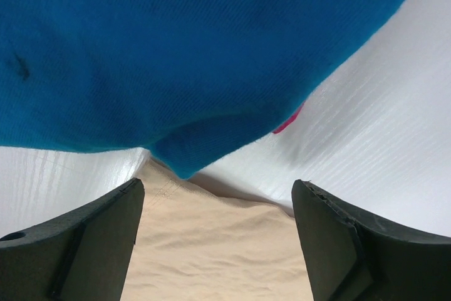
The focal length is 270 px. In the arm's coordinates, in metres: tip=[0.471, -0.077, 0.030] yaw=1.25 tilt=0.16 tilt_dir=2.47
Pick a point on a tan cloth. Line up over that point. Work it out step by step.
Tan cloth: pixel (216, 252)
Where the gripper would land: (220, 168)
Gap right in the image ≈ -0.005 m
Gap up in the image ≈ -0.102 m
Image right, in the arm's axes = (cos(yaw), sin(yaw)) = (cos(1.25), sin(1.25)) = (0.315, 0.949)
Image up, in the arm's axes = (-sin(yaw), cos(yaw)) = (-0.949, 0.315)
Move = gap right × image right + gap up × image up = -0.005 × (0.315, 0.949) + (-0.102) × (-0.949, 0.315) = (0.095, -0.037) m
Goal = tip + move = (0.471, -0.077) + (0.095, -0.037) = (0.566, -0.114) m
Distance to move = √(0.095² + (-0.037)²) = 0.102 m
Lined up to begin with (within 0.02 m)? 0.102 ≥ 0.02, so no
